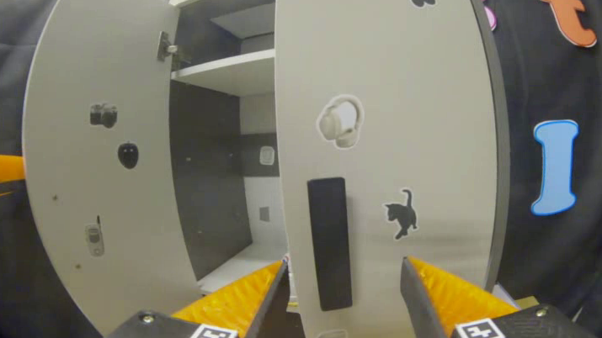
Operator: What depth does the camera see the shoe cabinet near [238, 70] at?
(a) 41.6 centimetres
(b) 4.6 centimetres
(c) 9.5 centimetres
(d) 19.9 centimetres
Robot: (a)
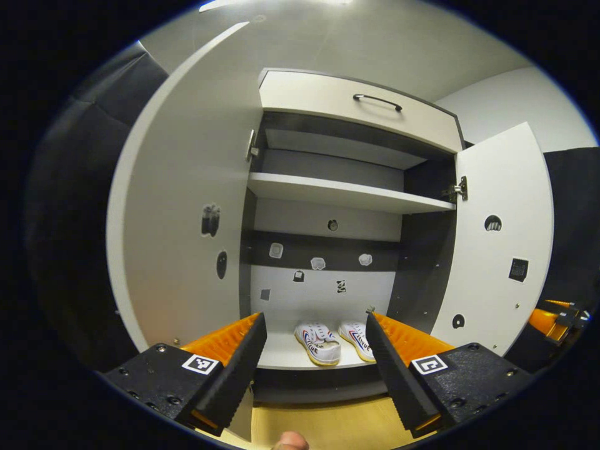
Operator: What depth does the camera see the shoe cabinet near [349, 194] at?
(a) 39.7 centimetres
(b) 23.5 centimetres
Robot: (a)
